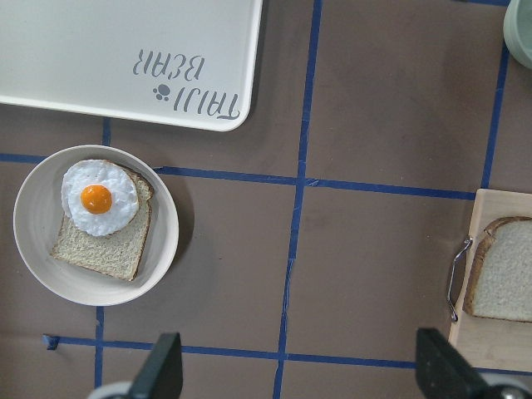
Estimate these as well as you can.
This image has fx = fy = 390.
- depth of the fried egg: 0.452 m
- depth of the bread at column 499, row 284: 0.487 m
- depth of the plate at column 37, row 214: 0.479 m
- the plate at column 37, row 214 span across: 0.197 m
